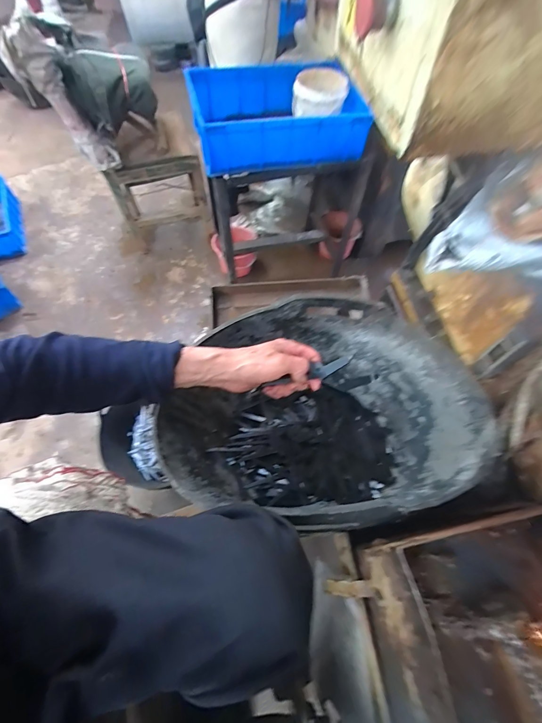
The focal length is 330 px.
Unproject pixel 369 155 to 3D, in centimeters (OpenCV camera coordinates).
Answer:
(32.3, -67.6, 108.6)

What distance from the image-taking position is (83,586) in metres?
0.260

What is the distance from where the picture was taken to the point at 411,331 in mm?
522

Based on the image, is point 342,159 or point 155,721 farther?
point 342,159

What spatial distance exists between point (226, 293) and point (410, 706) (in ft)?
2.395

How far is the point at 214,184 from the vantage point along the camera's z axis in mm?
1043

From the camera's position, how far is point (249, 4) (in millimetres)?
1078

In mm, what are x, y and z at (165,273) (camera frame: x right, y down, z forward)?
(-562, -471, 1761)

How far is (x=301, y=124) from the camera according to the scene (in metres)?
0.947

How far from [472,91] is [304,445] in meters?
0.476

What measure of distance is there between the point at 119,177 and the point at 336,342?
4.647 feet

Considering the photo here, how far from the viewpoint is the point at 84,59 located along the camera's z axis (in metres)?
1.162

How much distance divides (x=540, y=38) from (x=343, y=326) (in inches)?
14.33

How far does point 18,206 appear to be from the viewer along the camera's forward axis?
2.111 m

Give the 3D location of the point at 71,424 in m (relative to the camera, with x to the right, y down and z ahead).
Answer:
(-0.805, 0.256, 1.336)

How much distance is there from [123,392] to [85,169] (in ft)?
8.412

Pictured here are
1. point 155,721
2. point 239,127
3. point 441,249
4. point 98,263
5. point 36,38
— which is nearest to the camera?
point 441,249

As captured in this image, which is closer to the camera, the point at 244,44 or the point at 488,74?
the point at 488,74

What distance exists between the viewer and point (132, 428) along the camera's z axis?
1206 millimetres

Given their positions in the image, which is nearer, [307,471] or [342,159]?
[307,471]

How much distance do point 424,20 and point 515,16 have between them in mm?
64

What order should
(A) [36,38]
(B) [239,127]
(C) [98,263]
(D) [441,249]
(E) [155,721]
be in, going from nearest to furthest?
(D) [441,249] < (E) [155,721] < (B) [239,127] < (A) [36,38] < (C) [98,263]

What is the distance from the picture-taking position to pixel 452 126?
30.5cm
